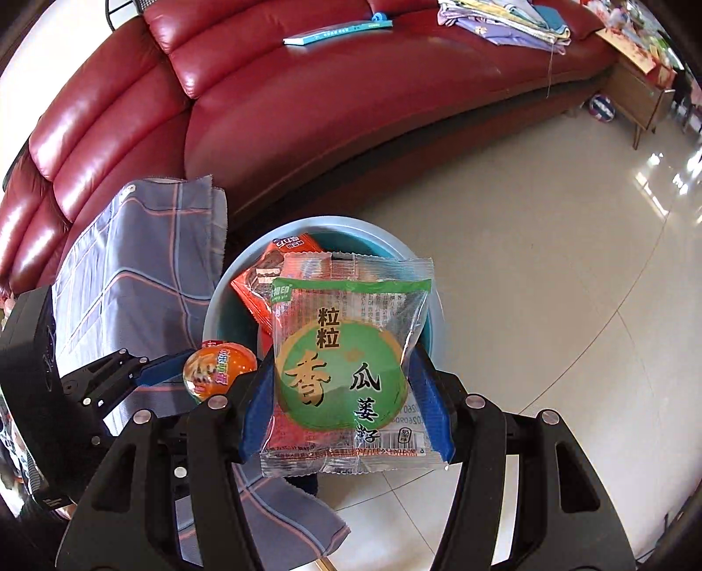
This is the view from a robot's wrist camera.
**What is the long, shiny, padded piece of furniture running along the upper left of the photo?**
A leather-look sofa

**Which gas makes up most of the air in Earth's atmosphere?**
Nitrogen

**Give the 3D distance separating the point at (134, 218) and the point at (356, 461). Use centimeters.**
44.0 centimetres

**From the camera, how far is the point at (312, 185)? Use centimeters.**
50.1 centimetres

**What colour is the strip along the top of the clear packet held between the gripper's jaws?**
Green

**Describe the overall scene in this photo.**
A black gripper with blue pads holds a clear snack packet with Chinese writing above a round tub containing another packet, while a second gripper on the left holds a small orange-wrapped item. Behind them is a curved sofa with a few things lying on it, and a striped cloth hangs at the left. Shiny floor tiles fill the right side of the room.

**I want to know how far the point at (127, 283) is from the camera. Use centimeters.**
25.8 centimetres

